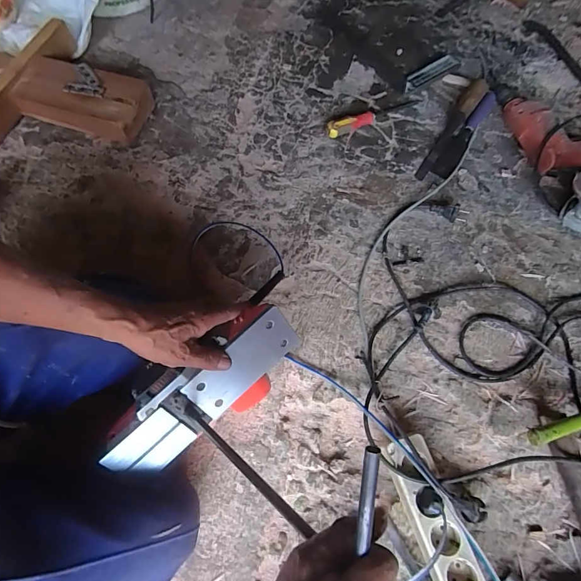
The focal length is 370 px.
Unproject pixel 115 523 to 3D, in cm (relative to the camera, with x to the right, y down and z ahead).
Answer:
(-18.7, 24.8, 38.3)

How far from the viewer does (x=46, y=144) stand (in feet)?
2.372

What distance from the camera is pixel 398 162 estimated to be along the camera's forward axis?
0.757 m

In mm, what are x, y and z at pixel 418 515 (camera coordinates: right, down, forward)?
(170, 299, 488)

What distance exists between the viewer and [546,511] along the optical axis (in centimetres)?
53.5

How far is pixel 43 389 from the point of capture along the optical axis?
16.76 inches

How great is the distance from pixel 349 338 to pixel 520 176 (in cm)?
50.2

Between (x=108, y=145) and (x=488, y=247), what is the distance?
758 mm

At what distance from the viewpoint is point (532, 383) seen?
59.1cm

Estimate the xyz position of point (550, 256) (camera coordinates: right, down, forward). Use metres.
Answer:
(0.474, -0.063, 0.682)

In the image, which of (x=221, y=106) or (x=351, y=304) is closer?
(x=351, y=304)

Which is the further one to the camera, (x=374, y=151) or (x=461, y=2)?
(x=461, y=2)

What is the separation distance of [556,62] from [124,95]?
3.231ft

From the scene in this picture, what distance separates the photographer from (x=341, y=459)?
55.3 cm

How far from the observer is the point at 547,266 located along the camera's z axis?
2.214 ft

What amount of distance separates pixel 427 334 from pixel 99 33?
982mm

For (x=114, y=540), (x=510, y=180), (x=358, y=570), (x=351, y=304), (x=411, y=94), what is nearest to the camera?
(x=358, y=570)

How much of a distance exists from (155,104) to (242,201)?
30.7 cm

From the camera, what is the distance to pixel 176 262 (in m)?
0.630

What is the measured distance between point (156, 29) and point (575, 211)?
38.53 inches

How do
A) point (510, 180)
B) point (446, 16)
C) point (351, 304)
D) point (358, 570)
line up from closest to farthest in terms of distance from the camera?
1. point (358, 570)
2. point (351, 304)
3. point (510, 180)
4. point (446, 16)

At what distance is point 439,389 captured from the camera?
0.587 meters

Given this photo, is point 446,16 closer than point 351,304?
No
